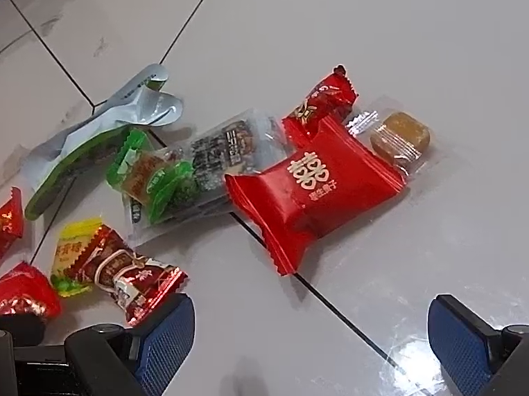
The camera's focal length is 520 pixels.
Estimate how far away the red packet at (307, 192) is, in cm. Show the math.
True size ≈ 5.6 cm
Edges: (258, 225), (370, 152)
Size in pixels = sqrt((370 - 258)^2 + (225 - 152)^2) = 134 px
Depth = focal length * true size / size in pixels = 520 * 5.6 / 134 = 21.7 cm
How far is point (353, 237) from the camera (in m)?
0.218
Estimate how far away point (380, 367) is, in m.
0.183
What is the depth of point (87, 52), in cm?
37.9
